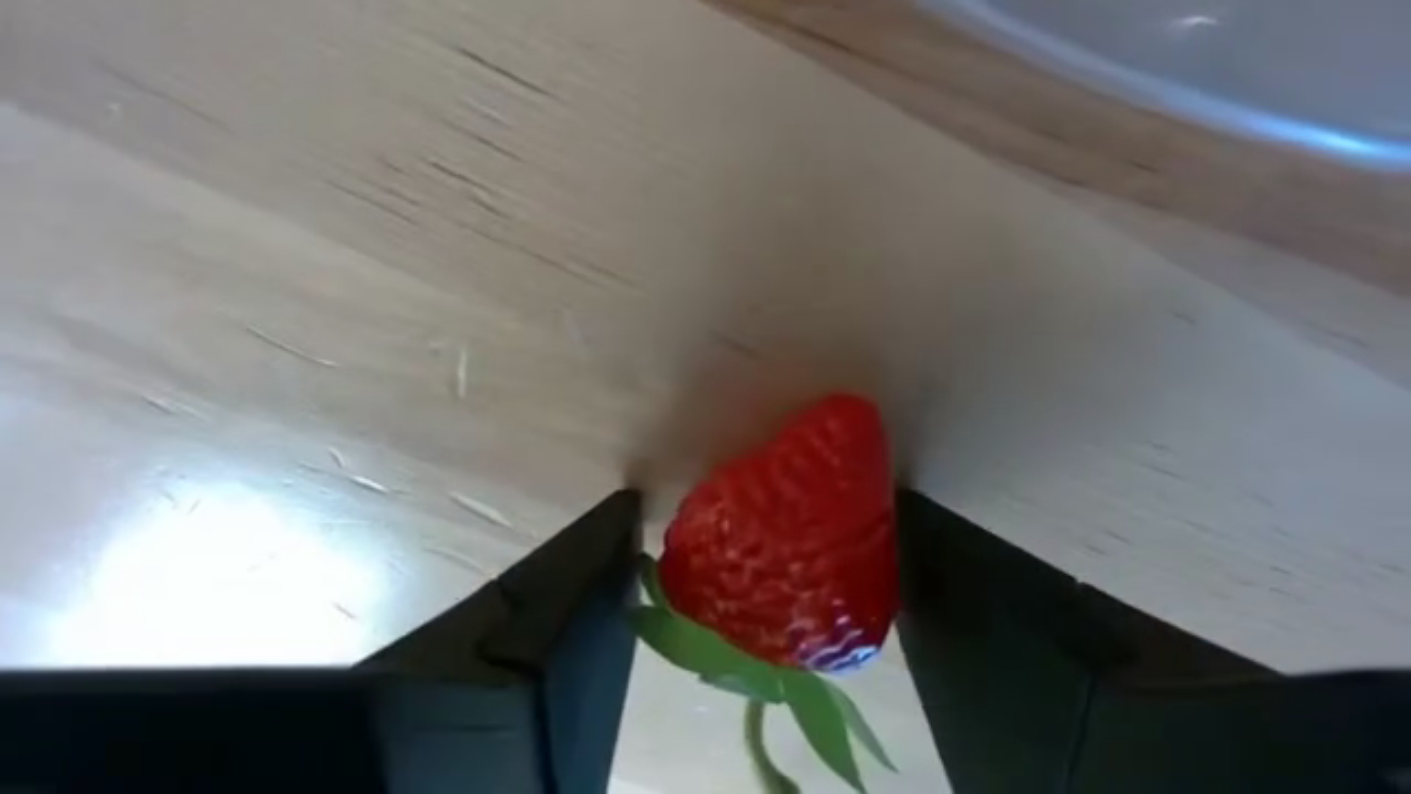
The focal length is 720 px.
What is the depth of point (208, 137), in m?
0.079
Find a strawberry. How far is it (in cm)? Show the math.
Position in the image: (781, 532)
Edges: (664, 543), (893, 530)
Apparent span = √((893 − 664)² + (543 − 530)²) = 229 px
Actual span ≈ 2.9 cm
Depth = focal length × actual span ÷ apparent span = 720 × 2.9 ÷ 229 = 9.1 cm
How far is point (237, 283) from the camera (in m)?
0.088
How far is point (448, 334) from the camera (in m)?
0.091
